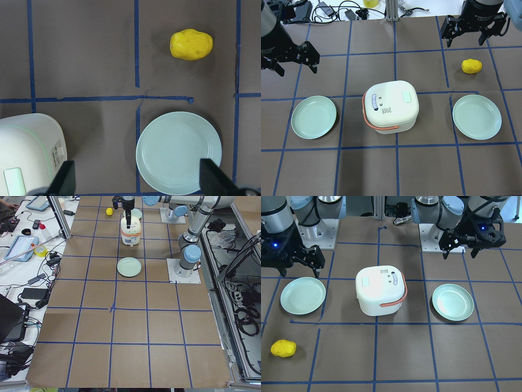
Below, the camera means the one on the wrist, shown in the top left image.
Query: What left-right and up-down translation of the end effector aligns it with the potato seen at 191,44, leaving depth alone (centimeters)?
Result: right: 13.2; up: 12.6
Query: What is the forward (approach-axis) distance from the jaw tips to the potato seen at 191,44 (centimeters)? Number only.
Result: 27.1
